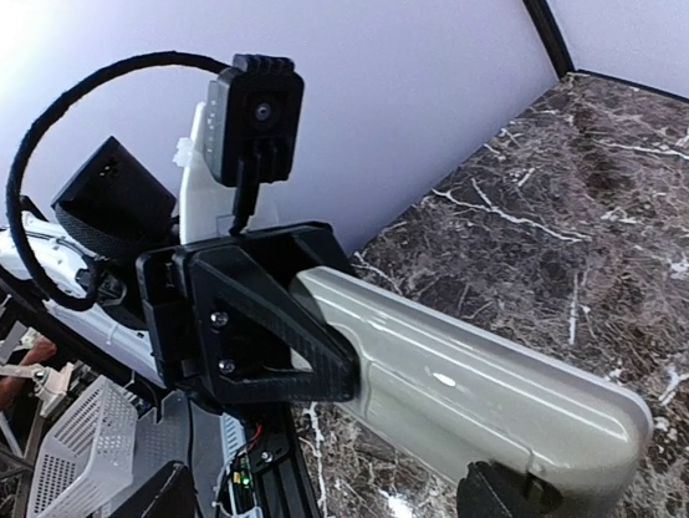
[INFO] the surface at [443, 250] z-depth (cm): 57.2
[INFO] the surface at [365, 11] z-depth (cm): 55.4
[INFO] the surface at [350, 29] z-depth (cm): 56.1
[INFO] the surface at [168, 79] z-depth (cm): 52.3
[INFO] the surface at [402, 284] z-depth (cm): 58.0
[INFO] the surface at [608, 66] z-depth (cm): 59.2
